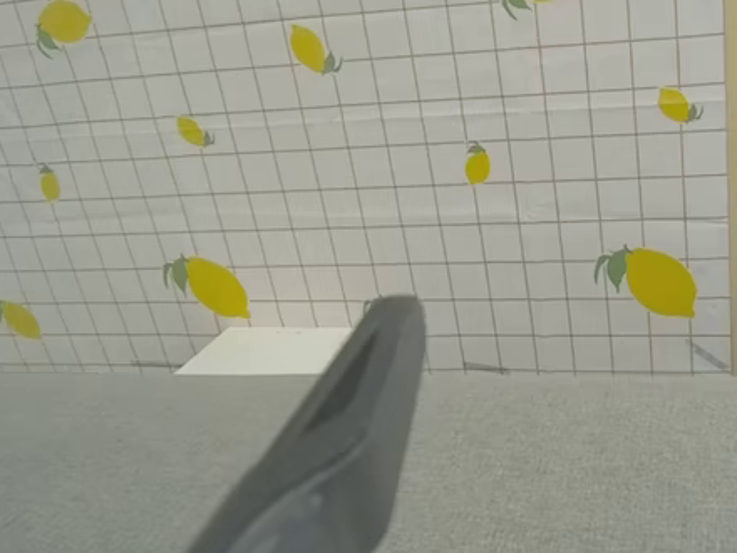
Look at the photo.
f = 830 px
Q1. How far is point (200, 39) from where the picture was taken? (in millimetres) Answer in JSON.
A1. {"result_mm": 1028}

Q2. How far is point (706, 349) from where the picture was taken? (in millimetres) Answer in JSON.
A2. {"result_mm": 937}

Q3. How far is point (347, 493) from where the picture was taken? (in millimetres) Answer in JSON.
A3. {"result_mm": 87}

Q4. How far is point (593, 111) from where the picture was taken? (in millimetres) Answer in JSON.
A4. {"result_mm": 877}

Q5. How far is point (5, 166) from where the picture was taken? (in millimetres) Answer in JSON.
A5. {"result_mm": 1226}

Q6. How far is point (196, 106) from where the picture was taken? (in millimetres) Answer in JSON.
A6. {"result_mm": 1071}

